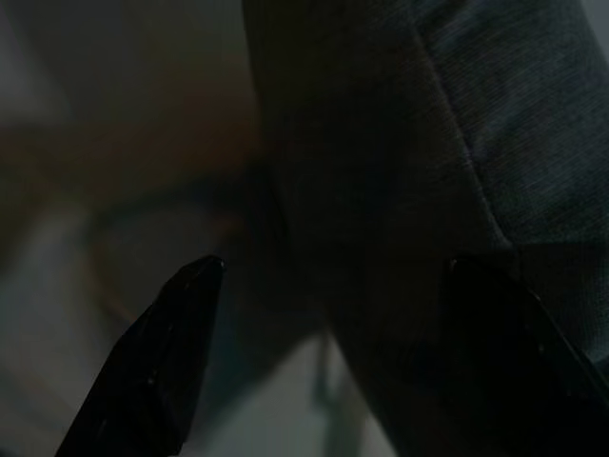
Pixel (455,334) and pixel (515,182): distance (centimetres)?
~4.0 centimetres
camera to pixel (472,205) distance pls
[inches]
~3.6 inches
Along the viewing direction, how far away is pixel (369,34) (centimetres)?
~9.3 centimetres
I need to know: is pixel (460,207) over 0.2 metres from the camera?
nope
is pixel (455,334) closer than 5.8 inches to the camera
yep
